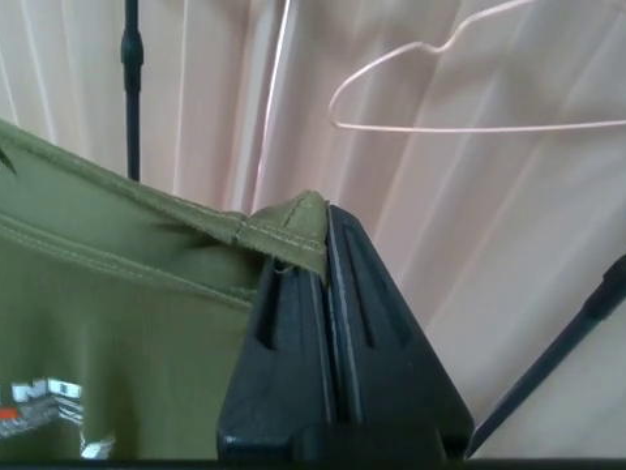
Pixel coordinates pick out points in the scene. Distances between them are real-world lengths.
Q1. How far is pixel x=466, y=337 located from pixel x=296, y=50?
A1. 0.704 meters

Q2. Estimate how far from the lens pixel x=561, y=137 is.
A2. 0.676 meters

Q3. Give the depth of pixel x=408, y=24 relative to the camera.
A3. 0.673 meters

